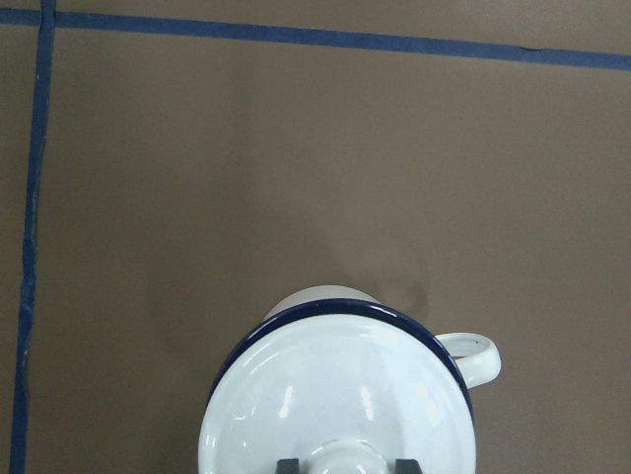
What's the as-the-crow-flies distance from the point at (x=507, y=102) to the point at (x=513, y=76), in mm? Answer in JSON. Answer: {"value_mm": 16}
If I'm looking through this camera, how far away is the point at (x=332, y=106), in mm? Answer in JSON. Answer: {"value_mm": 285}
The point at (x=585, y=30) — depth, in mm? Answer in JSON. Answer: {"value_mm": 285}
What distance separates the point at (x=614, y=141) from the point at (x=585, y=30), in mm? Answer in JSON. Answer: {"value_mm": 72}
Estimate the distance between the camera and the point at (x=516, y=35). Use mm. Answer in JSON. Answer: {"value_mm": 284}
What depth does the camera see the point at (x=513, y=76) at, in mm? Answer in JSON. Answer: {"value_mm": 285}
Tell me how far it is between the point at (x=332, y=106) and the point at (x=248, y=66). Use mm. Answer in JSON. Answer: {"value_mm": 57}
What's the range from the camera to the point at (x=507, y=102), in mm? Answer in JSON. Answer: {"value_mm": 285}
